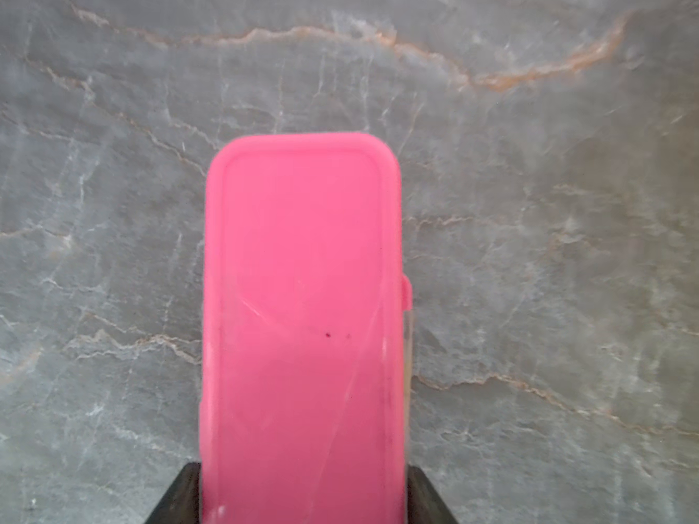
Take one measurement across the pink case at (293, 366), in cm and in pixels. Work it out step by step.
Actual size ≈ 4.6 cm
Opposite edges: (202, 365), (404, 369)
Size in pixels = √((404 − 202)² + (369 − 365)²) = 202 px
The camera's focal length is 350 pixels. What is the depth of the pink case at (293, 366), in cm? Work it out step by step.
Depth = focal length × actual size ÷ size in pixels = 350 × 4.6 ÷ 202 = 8.0 cm
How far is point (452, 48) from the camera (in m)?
0.141
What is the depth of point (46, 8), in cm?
13.5
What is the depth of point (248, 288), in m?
0.081
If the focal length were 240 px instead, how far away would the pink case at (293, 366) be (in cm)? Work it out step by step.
Depth = focal length × actual size ÷ size in pixels = 240 × 4.6 ÷ 202 = 5.5 cm
